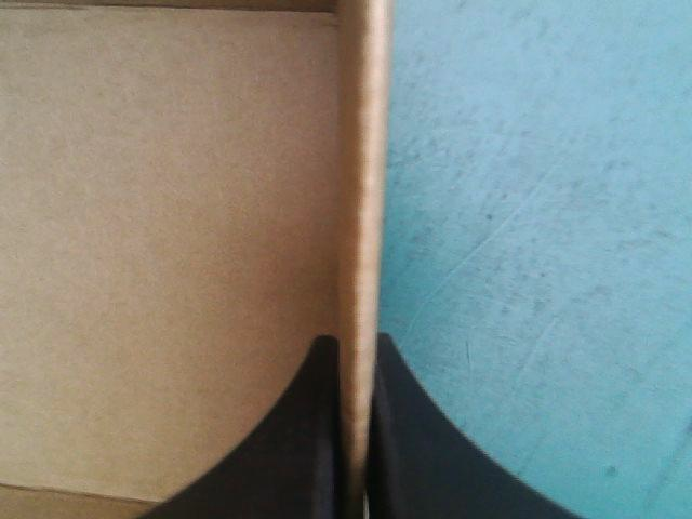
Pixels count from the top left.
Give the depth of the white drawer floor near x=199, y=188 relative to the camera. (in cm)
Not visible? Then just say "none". none
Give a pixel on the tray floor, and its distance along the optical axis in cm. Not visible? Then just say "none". x=163, y=216, 17.5 cm
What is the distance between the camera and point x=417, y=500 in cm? ~6.2 cm
